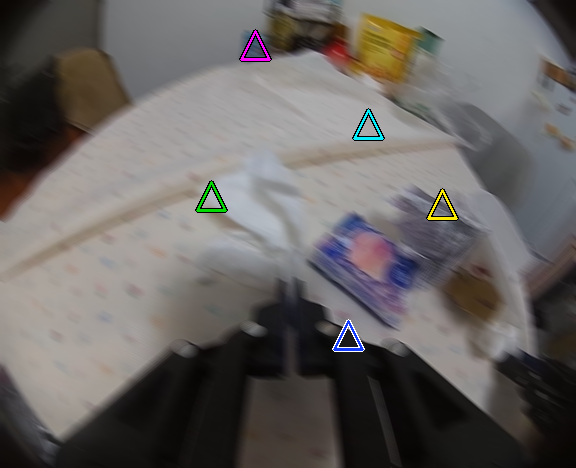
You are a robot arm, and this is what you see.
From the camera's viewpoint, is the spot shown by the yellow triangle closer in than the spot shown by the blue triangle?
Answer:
No.
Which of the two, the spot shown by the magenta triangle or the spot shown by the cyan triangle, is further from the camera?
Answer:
The spot shown by the magenta triangle.
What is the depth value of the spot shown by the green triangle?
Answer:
14.1 centimeters.
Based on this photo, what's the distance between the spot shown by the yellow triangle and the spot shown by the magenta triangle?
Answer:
62.7 centimeters.
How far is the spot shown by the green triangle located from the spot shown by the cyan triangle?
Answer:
31.4 centimeters.
